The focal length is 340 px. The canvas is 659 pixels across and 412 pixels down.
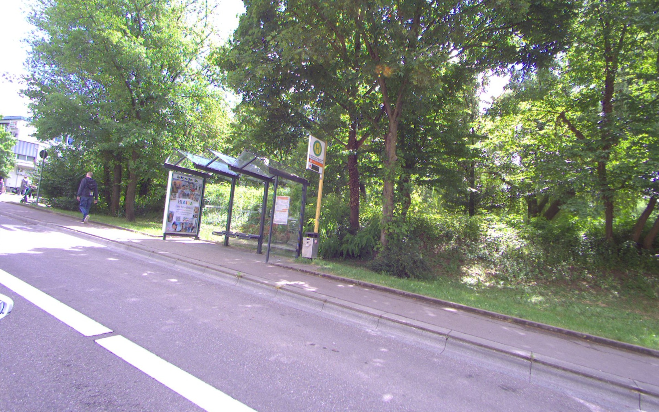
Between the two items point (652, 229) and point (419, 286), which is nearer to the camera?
point (419, 286)

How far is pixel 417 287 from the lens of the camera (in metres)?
7.50

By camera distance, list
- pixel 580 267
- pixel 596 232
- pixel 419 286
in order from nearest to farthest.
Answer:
pixel 419 286, pixel 580 267, pixel 596 232

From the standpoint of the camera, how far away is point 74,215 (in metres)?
15.7

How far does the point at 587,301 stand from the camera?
865cm

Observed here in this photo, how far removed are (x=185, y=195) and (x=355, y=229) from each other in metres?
6.45

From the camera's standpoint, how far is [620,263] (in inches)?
411

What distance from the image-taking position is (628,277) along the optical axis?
9.82m

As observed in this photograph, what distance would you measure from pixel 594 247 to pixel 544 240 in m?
1.46

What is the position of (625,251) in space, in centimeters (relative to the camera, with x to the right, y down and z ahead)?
(917, 108, 1054)

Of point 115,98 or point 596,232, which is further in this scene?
point 115,98

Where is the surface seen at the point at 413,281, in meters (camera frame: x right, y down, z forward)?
(2.27, 1.73, 9.29)

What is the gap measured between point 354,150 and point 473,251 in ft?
18.9

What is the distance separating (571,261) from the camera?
35.4 ft

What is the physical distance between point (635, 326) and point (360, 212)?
11.4 metres

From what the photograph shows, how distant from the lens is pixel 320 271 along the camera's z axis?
8.33 meters

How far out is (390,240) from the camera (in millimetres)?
9747

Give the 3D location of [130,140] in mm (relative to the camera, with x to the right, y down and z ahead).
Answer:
(-7724, -2752, 13056)

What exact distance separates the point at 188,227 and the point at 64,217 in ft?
22.6

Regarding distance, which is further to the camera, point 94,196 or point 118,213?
point 118,213

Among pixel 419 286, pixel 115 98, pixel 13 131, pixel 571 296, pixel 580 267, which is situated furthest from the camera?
pixel 13 131

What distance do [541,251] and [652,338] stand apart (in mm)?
6022

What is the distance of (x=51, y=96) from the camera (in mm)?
14178
